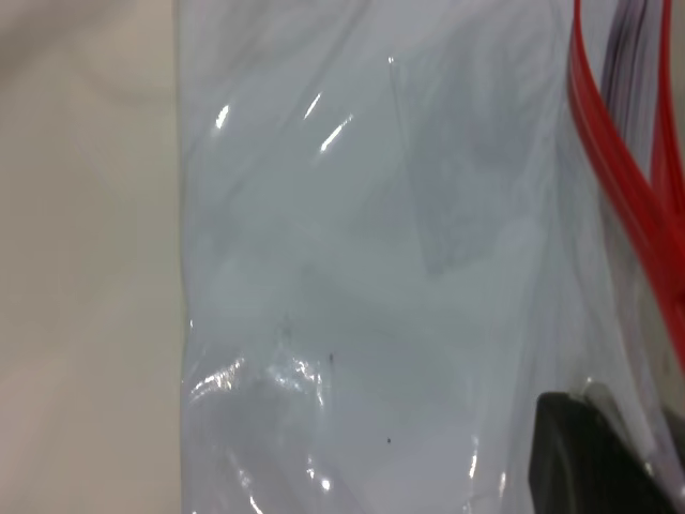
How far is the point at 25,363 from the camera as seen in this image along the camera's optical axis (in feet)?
1.097

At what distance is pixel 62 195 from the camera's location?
0.363 metres

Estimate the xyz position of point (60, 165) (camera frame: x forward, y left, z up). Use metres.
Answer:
(0.373, 0.157, 0.055)

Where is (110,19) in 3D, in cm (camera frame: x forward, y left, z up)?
(38.7, 13.3, 14.3)

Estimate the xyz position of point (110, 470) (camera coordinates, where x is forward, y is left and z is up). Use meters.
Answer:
(0.283, 0.097, -0.090)

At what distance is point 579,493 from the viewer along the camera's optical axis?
0.092m

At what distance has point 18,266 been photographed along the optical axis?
36.1 centimetres

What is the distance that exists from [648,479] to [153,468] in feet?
0.685

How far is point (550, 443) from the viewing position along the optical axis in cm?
10.9

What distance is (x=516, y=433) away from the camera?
0.187 metres

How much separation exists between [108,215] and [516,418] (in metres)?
0.235

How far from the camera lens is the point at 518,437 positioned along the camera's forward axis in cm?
18.6

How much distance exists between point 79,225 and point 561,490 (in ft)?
1.008

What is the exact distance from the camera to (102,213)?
1.116 ft

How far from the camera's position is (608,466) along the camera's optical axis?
4.18 inches
